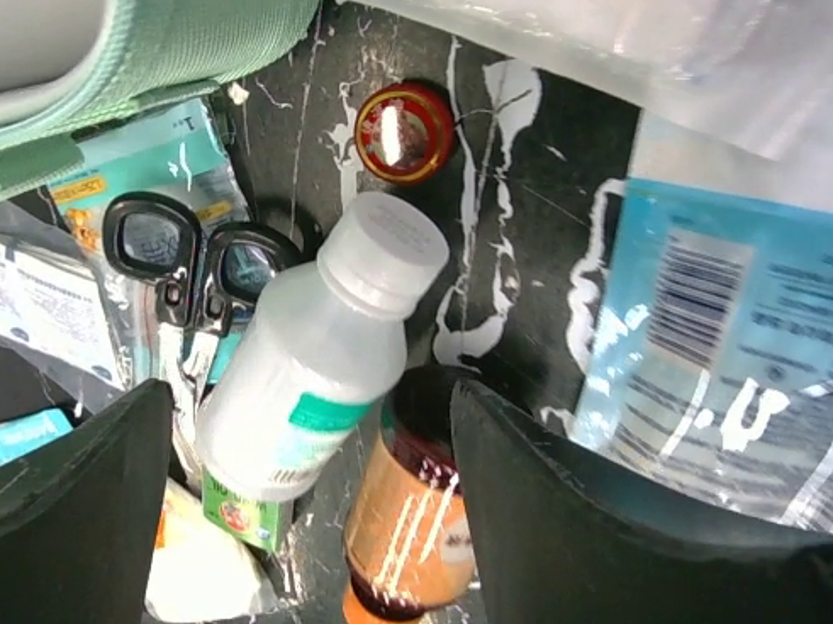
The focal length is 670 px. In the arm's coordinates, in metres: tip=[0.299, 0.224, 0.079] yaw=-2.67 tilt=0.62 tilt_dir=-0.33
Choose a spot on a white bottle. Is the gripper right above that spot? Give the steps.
White bottle: at (321, 353)
Spot straight below the gripper: (363, 348)
Offset right in the picture ≈ -0.010 m
Offset up in the picture ≈ -0.003 m
Picture right, in the arm's axes = (cos(yaw), sin(yaw)) = (cos(-2.67), sin(-2.67)) = (-0.891, -0.454)
Picture up, in the arm's axes = (-sin(yaw), cos(yaw)) = (0.454, -0.891)
Move = offset right × picture right + offset up × picture up = -0.010 × (-0.891, -0.454) + (-0.003) × (0.454, -0.891) = (0.008, 0.007) m
Target = tip + move = (0.299, 0.224) + (0.008, 0.007) = (0.307, 0.231) m
Distance to move = √(0.008² + 0.007²) = 0.011 m
Lined up (within 0.02 m)? 0.011 < 0.02, so yes
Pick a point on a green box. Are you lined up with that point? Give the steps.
Green box: at (257, 523)
Spot straight below the gripper: (363, 348)
Offset right in the picture ≈ -0.054 m
Offset up in the picture ≈ -0.102 m
Picture right, in the arm's axes = (cos(yaw), sin(yaw)) = (cos(-2.67), sin(-2.67)) = (-0.891, -0.454)
Picture up, in the arm's axes = (-sin(yaw), cos(yaw)) = (0.454, -0.891)
Move = offset right × picture right + offset up × picture up = -0.054 × (-0.891, -0.454) + (-0.102) × (0.454, -0.891) = (0.002, 0.115) m
Target = tip + move = (0.299, 0.224) + (0.002, 0.115) = (0.301, 0.339) m
Distance to move = √(0.002² + 0.115²) = 0.115 m
Lined up (within 0.02 m)? 0.115 ≥ 0.02, so no
